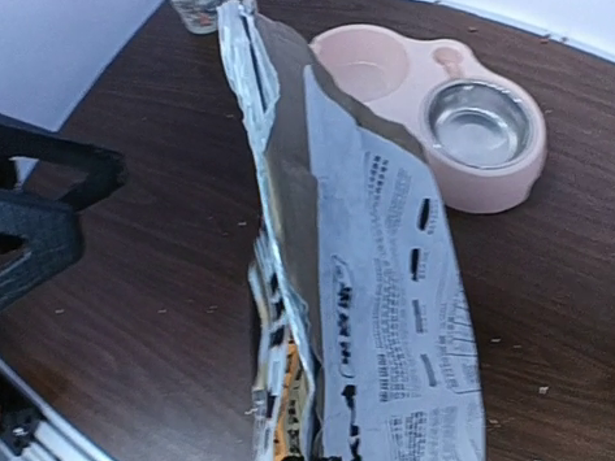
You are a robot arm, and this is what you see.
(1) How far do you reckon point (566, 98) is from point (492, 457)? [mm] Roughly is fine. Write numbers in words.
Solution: Four hundred twenty-three millimetres
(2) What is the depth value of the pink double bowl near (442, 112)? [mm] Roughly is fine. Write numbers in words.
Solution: Four hundred fifty-one millimetres
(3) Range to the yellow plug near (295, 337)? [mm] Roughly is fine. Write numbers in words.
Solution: Not found
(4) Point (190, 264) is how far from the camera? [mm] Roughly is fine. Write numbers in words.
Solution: Four hundred fifty-nine millimetres
